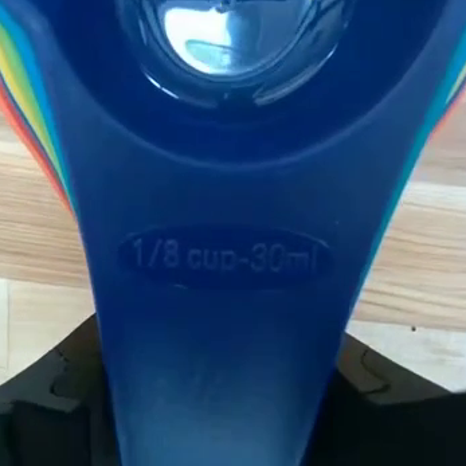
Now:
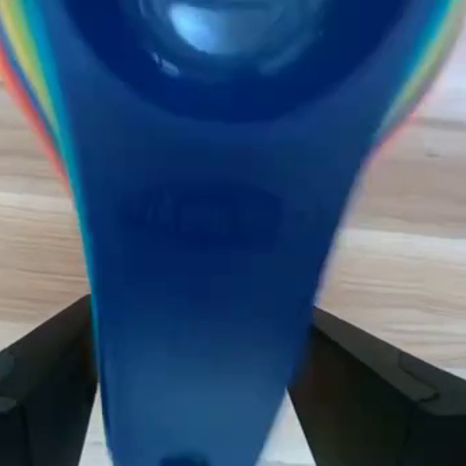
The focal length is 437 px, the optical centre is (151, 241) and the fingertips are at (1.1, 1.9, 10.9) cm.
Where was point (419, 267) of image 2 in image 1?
out of view
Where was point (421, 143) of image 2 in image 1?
out of view
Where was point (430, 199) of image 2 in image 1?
out of view
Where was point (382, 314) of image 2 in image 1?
[459, 280]
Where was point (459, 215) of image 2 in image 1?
out of view
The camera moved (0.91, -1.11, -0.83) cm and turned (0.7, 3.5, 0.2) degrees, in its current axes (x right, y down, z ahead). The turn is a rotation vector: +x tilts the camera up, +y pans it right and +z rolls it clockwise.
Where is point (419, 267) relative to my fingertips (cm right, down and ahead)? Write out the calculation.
Same point in image 1: out of view, so can't triangulate
Depth ~ 13.8 cm
Right of the camera = (x - centre x) * depth / focal length = (419 - 151) * 13.8 / 437 = 8.5 cm
Down from the camera = (y - centre y) * depth / focal length = (267 - 241) * 13.8 / 437 = 0.8 cm
From the fingertips = (right, down, depth) - fingertips = (8.5, 0.8, 13.8) - (1.1, 1.9, 10.9) = (7.4, -1.1, 2.9) cm
Is that point where the fingertips would close? no
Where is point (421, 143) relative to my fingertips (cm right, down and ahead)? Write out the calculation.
Same point in image 1: out of view, so can't triangulate
Depth ~ 12.9 cm
Right of the camera = (x - centre x) * depth / focal length = (421 - 151) * 12.9 / 437 = 8.0 cm
Down from the camera = (y - centre y) * depth / focal length = (143 - 241) * 12.9 / 437 = -2.9 cm
From the fingertips = (right, down, depth) - fingertips = (8.0, -2.9, 12.9) - (1.1, 1.9, 10.9) = (6.9, -4.8, 2.0) cm
Is that point where the fingertips would close? no
